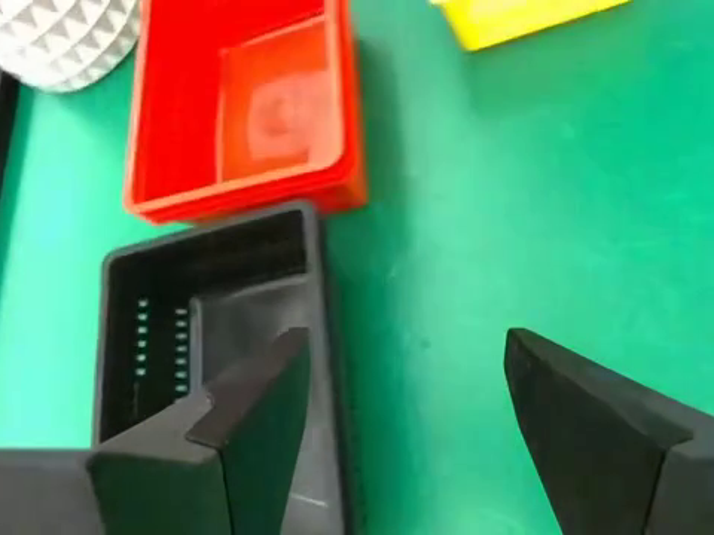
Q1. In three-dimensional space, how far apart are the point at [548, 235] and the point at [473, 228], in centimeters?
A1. About 4 cm, straight-line.

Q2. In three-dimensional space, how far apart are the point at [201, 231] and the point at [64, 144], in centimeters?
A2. About 22 cm, straight-line.

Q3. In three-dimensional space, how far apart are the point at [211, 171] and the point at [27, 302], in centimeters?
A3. About 17 cm, straight-line.

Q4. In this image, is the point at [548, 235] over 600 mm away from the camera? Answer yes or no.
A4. No.

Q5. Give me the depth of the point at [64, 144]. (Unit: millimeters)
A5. Approximately 367 mm.

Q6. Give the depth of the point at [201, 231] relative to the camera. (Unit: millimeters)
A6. 221 mm from the camera.

